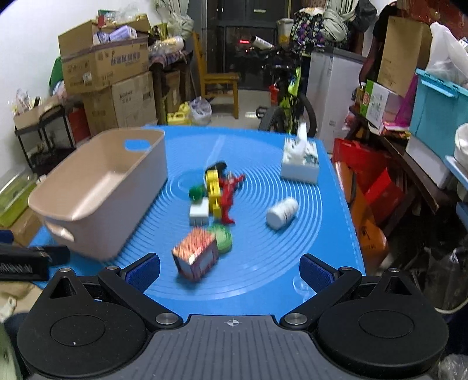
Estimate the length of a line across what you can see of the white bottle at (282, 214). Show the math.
True span ≈ 4.0 cm
Edge pixels: (276, 204), (288, 222)
Span in pixels = sqrt((288 - 276)^2 + (222 - 204)^2) = 22 px
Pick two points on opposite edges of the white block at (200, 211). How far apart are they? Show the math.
True span ≈ 3.5 cm
Edge pixels: (189, 211), (208, 211)
Span in pixels = 208 - 189 = 19 px
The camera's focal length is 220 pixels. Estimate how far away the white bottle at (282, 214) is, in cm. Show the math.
Depth = focal length * true span / span in pixels = 220 * 4.0 / 22 = 40.0 cm
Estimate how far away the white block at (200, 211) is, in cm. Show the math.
Depth = focal length * true span / span in pixels = 220 * 3.5 / 19 = 40.5 cm
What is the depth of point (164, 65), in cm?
109.3
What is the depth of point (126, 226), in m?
0.35
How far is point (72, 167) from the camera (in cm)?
38.5
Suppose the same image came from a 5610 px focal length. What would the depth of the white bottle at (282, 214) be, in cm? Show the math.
Depth = focal length * true span / span in pixels = 5610 * 4.0 / 22 = 1020.0 cm
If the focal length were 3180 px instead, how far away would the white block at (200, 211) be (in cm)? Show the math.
Depth = focal length * true span / span in pixels = 3180 * 3.5 / 19 = 585.8 cm
